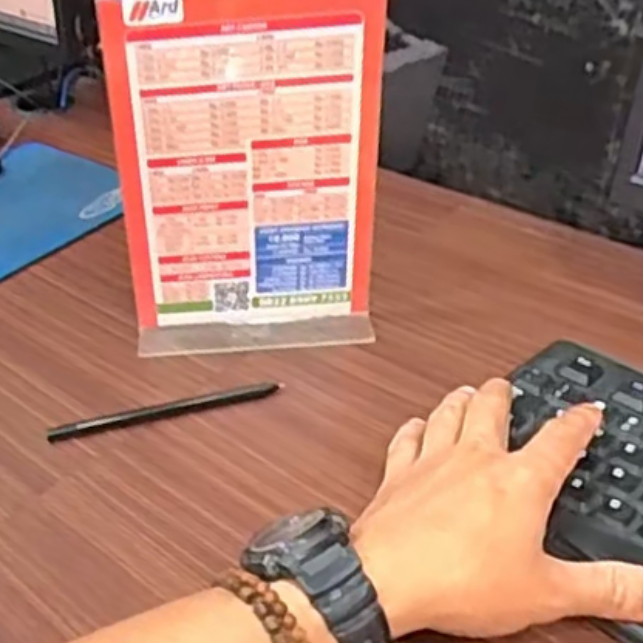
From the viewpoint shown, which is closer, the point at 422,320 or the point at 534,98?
the point at 422,320

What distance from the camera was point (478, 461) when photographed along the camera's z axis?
0.402 metres

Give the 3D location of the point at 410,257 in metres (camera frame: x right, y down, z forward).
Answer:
(0.059, -0.043, 0.640)

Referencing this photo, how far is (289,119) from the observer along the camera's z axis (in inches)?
20.56

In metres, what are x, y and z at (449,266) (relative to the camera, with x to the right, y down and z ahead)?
(0.084, -0.036, 0.639)

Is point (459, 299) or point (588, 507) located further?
point (459, 299)

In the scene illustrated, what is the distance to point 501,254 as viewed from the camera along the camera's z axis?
2.145 ft

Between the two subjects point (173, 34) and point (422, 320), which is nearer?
point (173, 34)

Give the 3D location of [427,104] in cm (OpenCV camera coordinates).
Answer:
(8.2, -17.4, 76.4)

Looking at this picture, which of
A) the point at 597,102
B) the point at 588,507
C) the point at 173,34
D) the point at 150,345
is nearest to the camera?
the point at 588,507

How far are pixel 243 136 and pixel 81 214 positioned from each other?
242mm

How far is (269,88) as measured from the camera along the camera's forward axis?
51.0 centimetres

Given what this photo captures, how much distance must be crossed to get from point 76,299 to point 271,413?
193 millimetres

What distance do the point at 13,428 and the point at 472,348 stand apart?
0.287 meters

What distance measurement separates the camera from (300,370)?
0.552 metres

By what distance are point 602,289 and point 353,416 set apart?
0.215 meters

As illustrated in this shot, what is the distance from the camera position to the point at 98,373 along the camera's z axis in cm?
55.5

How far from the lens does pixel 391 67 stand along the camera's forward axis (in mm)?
757

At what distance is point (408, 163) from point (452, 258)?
18.0 cm

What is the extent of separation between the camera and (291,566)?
1.094ft

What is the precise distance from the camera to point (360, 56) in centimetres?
50.7

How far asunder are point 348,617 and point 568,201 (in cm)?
47.4

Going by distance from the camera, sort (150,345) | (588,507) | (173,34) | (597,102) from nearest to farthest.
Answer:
(588,507) → (173,34) → (150,345) → (597,102)
